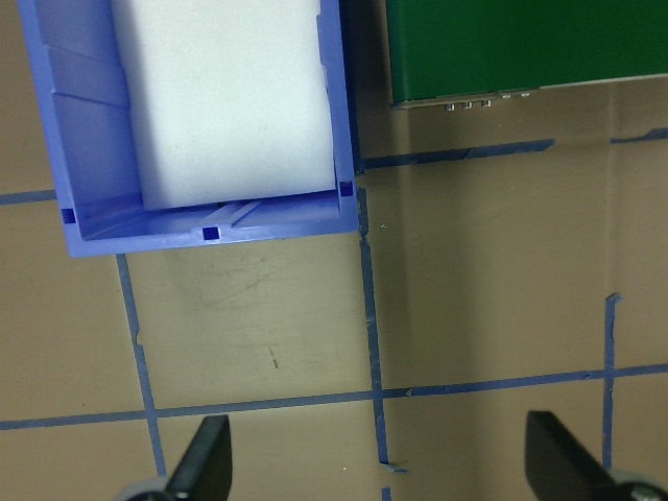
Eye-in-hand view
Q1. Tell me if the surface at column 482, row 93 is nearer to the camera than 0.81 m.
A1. yes

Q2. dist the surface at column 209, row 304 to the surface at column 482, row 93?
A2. approximately 321 mm

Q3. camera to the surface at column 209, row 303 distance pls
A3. approximately 489 mm

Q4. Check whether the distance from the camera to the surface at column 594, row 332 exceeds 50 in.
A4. no

